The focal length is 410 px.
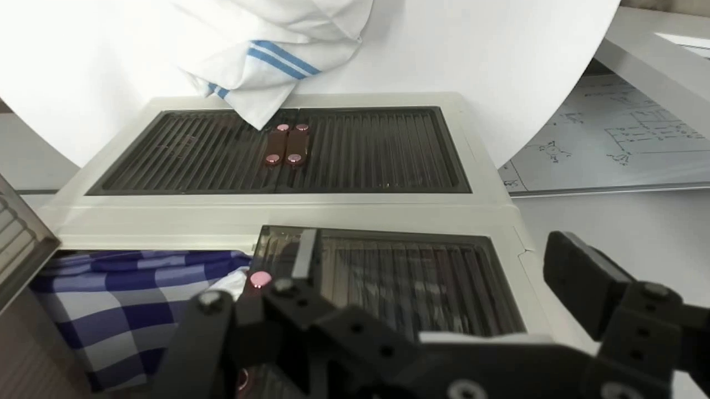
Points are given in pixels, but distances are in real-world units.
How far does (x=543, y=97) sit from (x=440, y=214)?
0.354 m

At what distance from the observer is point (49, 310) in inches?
15.09

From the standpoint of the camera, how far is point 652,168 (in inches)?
36.80

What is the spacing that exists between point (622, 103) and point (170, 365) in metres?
1.387

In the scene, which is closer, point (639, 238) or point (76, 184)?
point (76, 184)

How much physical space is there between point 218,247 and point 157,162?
0.576 ft

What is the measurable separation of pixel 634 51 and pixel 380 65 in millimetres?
562

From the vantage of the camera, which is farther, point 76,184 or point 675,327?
point 76,184

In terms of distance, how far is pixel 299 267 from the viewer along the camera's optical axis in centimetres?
12.8

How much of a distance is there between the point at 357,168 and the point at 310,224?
0.333ft

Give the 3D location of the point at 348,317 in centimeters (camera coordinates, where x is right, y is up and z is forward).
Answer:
(-0.2, -2.7, 9.5)

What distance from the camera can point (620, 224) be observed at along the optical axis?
2.706 feet

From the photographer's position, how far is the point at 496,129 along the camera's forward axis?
0.643m

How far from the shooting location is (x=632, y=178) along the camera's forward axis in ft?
2.998

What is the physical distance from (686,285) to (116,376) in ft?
2.886

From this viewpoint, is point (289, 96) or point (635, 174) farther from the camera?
point (635, 174)

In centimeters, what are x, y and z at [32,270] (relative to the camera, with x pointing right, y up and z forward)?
(-27.1, -5.9, 34.2)

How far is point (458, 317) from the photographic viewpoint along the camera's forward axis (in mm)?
296

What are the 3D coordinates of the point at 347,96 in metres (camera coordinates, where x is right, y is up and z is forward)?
(-0.011, 0.152, 0.595)

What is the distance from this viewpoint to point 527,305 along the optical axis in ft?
0.955

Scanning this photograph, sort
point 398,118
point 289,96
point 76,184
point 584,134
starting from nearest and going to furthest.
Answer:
point 76,184, point 398,118, point 289,96, point 584,134

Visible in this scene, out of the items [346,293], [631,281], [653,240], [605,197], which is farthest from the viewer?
[605,197]

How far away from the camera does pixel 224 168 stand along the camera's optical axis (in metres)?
0.452
